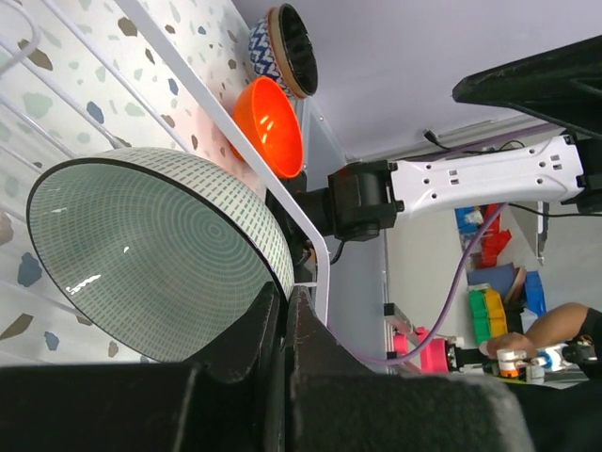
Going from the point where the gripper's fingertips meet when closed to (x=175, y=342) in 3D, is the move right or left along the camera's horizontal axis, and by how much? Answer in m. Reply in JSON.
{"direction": "left", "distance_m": 0.057}

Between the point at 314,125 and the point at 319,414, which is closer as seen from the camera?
the point at 319,414

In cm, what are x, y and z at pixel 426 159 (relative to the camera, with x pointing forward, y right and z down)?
(75.0, 24.5, -14.2)

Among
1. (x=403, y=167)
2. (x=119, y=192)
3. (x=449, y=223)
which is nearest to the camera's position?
(x=119, y=192)

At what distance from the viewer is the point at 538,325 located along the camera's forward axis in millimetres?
1023

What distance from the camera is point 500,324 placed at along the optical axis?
6.616 feet

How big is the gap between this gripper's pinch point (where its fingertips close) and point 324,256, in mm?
146

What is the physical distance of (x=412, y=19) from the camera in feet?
1.799

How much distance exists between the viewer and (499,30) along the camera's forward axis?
1.832ft

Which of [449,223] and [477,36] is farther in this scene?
[449,223]

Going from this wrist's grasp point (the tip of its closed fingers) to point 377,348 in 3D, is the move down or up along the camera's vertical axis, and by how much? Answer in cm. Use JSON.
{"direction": "down", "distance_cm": 23.0}

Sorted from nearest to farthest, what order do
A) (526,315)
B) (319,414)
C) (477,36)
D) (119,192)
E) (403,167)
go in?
(319,414)
(119,192)
(403,167)
(477,36)
(526,315)

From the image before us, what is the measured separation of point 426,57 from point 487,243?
225.7 cm

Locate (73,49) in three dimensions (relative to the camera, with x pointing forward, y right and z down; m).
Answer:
(0.256, -0.165, -0.127)

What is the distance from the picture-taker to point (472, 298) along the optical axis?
86.71 inches

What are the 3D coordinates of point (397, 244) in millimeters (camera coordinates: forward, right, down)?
(2605, 642, 109)

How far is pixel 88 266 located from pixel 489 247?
8.984ft

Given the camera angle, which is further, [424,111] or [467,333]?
[467,333]

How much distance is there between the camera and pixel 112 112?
0.276 meters

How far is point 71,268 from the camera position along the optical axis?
159 millimetres

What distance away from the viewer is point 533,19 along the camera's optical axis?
1.775ft

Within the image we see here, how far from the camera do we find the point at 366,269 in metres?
0.809

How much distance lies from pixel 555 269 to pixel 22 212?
2907 mm

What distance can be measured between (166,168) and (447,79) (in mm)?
643

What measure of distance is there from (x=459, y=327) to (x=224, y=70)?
7.032ft

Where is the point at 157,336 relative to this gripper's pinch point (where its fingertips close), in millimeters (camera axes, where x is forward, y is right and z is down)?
(32, -66, 29)

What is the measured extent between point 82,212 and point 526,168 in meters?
0.408
